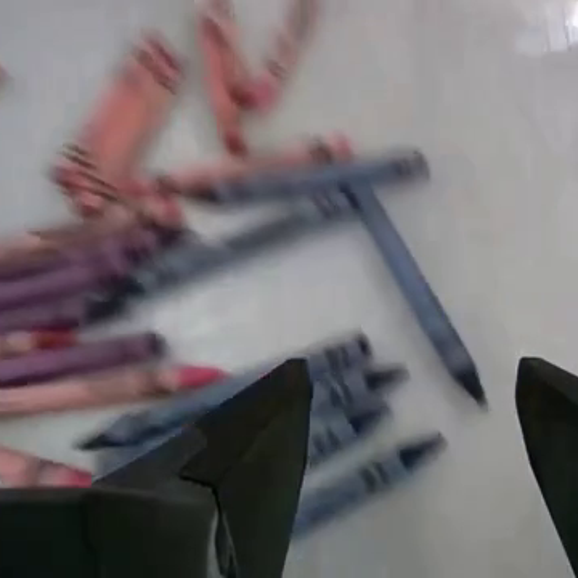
To narrow the gap between the purple crayon @ x=127, y=350 and the blue crayon @ x=398, y=259 by nudging only the blue crayon @ x=398, y=259, which side of the blue crayon @ x=398, y=259 do you touch, right or left, in the camera's view?
right
If a scanner read the photo column by column starting from the right, which would it reach first: the purple crayon @ x=127, y=350 or the blue crayon @ x=398, y=259?
the blue crayon
